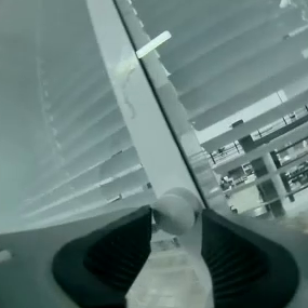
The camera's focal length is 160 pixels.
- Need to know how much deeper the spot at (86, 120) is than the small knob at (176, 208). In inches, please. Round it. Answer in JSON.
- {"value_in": 3}
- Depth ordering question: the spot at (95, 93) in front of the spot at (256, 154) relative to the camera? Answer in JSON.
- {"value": false}
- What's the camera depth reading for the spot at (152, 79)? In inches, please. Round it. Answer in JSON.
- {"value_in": 5}
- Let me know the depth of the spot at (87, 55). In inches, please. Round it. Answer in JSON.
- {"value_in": 7}
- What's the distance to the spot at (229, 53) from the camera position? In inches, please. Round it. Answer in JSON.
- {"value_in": 4}
